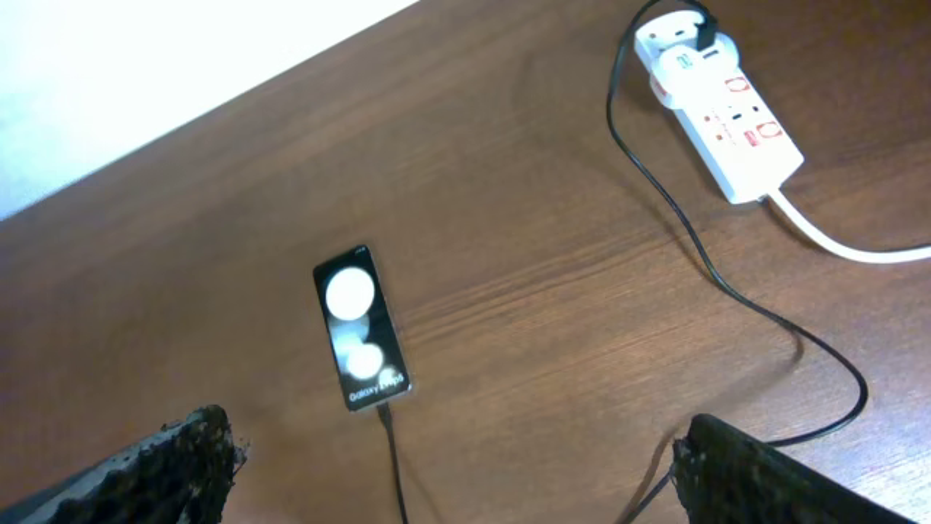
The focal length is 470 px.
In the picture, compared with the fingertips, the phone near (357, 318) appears higher.
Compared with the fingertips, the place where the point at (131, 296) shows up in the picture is higher.
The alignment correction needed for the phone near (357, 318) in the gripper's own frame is 11.2 cm to the left and 18.9 cm down.
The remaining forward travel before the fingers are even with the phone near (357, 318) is 35.3 cm.
